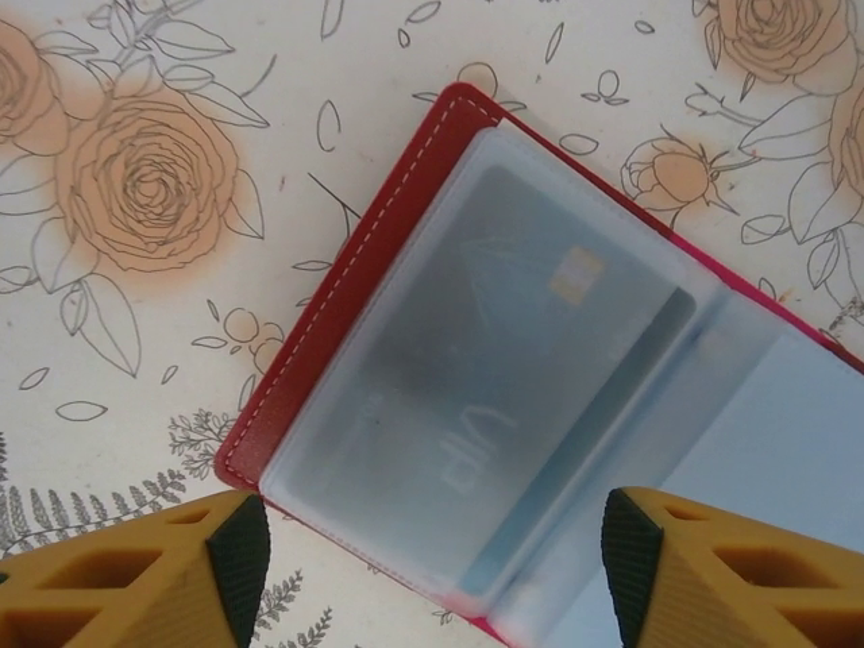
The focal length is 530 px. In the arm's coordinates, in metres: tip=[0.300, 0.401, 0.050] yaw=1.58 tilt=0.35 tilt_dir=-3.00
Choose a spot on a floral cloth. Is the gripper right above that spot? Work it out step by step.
Floral cloth: at (135, 338)
Where the gripper would land: (441, 461)
Gap right in the picture ≈ -0.073 m
Gap up in the picture ≈ 0.027 m
Picture right, in the arm's axes = (cos(yaw), sin(yaw)) = (cos(1.58), sin(1.58)) = (-0.009, 1.000)
Picture up, in the arm's axes = (-sin(yaw), cos(yaw)) = (-1.000, -0.009)
Move = gap right × picture right + gap up × picture up = -0.073 × (-0.009, 1.000) + 0.027 × (-1.000, -0.009) = (-0.026, -0.073) m
Goal = tip + move = (0.300, 0.401) + (-0.026, -0.073) = (0.274, 0.328) m
Distance to move = √((-0.026)² + (-0.073)²) = 0.077 m
Lined up (within 0.02 m)? 0.077 ≥ 0.02, so no
